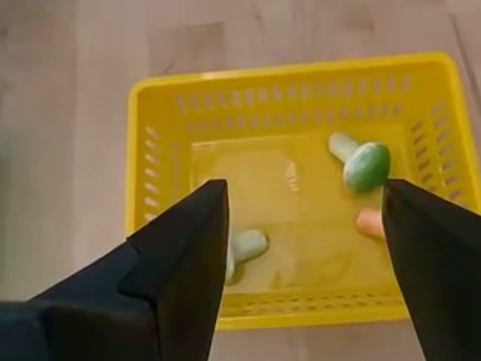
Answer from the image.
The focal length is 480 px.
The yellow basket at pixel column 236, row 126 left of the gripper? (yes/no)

Yes

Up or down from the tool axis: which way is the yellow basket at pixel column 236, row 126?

You'd move down.

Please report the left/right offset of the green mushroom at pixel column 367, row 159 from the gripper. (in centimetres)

Best guess: 4.0 centimetres to the right.

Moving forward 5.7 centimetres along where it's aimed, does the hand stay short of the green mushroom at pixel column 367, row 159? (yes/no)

Yes

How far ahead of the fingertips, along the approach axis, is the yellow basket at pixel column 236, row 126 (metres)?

Approximately 0.150 metres.

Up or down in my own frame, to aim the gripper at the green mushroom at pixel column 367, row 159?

Shift down.

